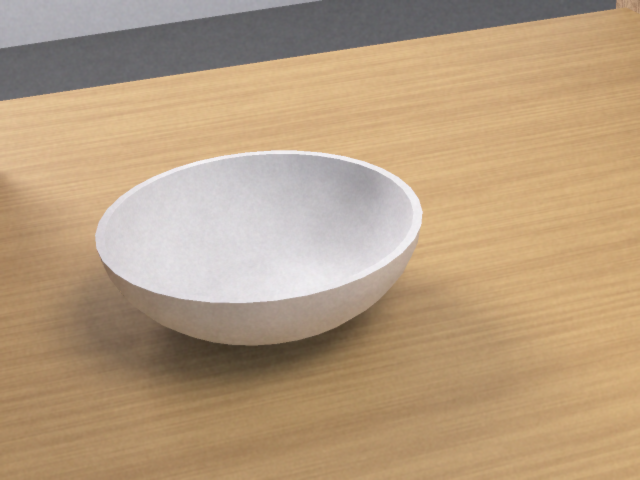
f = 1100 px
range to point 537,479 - 30 cm
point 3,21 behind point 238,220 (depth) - 316 cm
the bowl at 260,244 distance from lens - 42 cm
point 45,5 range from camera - 361 cm
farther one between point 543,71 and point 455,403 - point 543,71
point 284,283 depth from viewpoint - 39 cm
